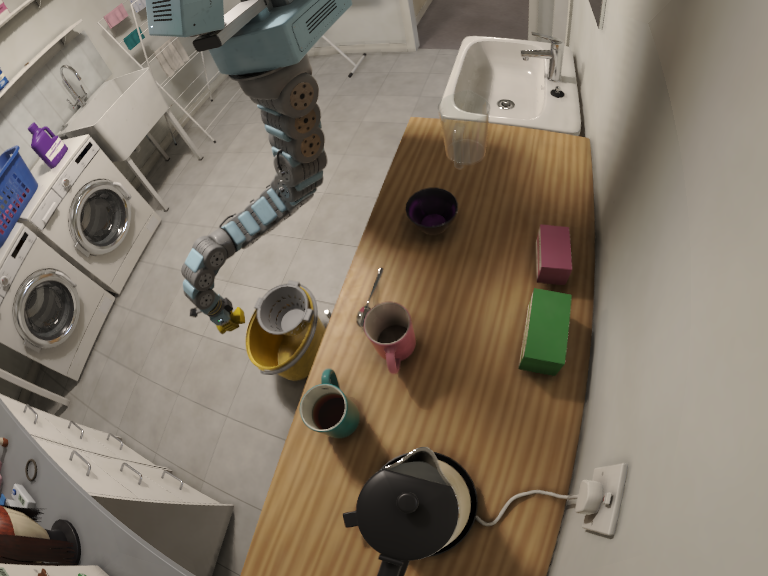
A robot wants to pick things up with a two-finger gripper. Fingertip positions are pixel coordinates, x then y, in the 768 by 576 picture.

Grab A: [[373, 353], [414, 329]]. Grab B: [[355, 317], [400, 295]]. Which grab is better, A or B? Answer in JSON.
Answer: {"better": "A", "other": "slips"}

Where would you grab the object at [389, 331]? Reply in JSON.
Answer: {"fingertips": [[372, 350], [416, 321]]}

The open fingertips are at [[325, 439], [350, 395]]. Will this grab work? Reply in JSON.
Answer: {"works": true}

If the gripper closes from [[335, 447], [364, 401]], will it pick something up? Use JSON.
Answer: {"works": false, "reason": "slips"}

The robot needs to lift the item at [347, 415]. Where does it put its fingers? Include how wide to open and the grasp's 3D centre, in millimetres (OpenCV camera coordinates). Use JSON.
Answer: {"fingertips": [[323, 437], [350, 395]], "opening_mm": 90, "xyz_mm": [-82, 225, 656]}

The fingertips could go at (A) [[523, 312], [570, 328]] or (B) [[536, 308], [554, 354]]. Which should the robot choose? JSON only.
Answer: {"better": "A", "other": "too_narrow"}

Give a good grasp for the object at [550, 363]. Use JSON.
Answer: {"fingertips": [[521, 326], [569, 335]]}

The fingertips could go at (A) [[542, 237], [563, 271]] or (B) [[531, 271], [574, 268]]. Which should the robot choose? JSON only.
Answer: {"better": "B", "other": "too_narrow"}

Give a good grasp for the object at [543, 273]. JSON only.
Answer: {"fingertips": [[532, 256], [572, 256]]}

